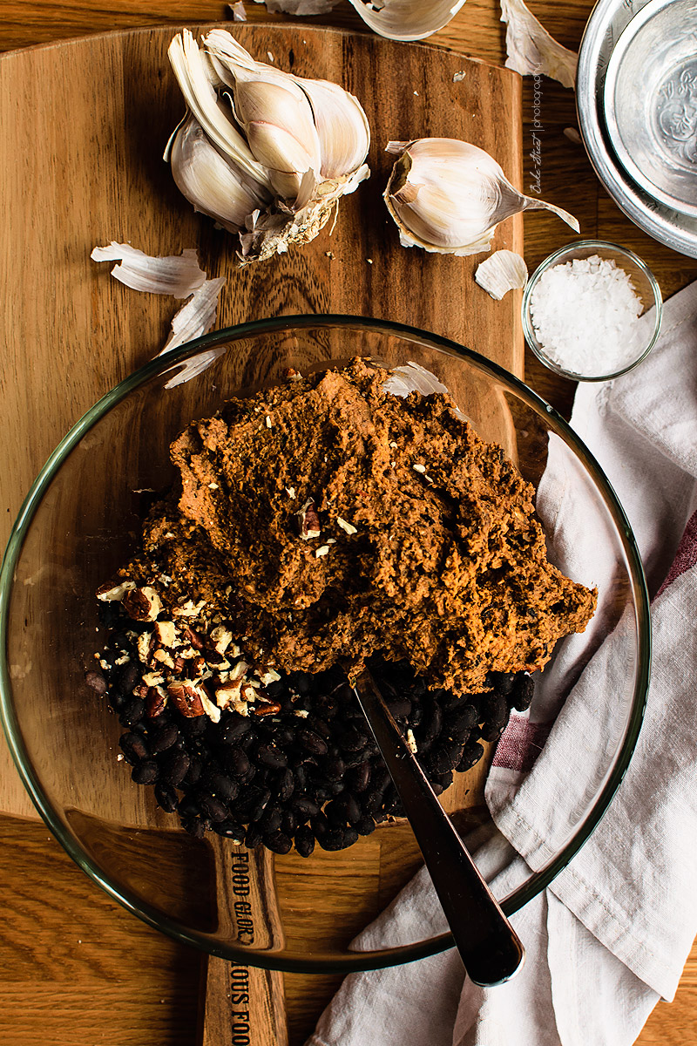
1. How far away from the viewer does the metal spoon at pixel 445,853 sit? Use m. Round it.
0.34 m or so.
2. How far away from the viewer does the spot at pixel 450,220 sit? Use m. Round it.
0.41 m or so.
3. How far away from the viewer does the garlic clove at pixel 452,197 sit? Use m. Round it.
0.41 m or so.
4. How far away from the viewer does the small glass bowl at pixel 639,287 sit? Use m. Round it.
0.46 m or so.
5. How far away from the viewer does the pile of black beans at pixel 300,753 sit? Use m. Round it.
0.37 m or so.
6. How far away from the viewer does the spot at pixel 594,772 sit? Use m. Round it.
0.40 m or so.
